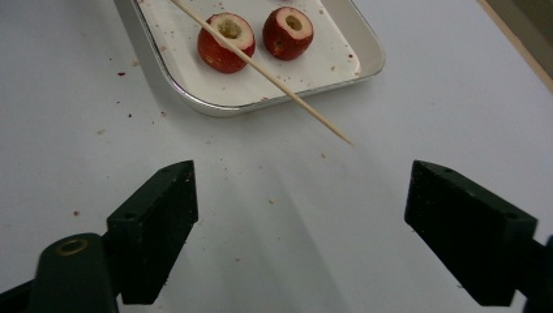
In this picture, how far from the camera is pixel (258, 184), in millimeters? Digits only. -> 145
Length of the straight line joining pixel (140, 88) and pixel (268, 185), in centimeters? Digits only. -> 8.2
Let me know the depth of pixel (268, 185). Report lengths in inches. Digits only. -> 5.8
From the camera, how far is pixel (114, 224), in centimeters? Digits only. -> 5.9
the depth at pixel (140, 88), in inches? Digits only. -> 5.6
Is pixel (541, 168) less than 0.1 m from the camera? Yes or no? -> No
